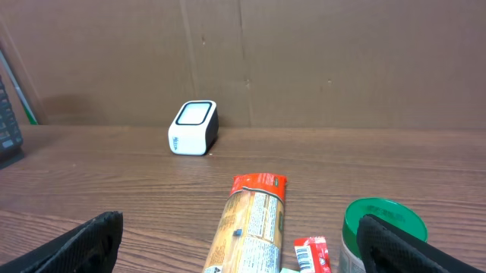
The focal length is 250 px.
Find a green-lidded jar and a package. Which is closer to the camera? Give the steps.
Green-lidded jar: at (389, 209), depth ≈ 23.0 cm
Package: at (247, 241), depth ≈ 27.4 cm
Comparison: 23.0 < 27.4
Closer: green-lidded jar
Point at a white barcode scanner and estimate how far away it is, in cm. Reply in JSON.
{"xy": [194, 126], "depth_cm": 53.2}
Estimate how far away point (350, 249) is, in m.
0.221
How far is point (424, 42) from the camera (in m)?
0.471
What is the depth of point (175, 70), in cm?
65.1
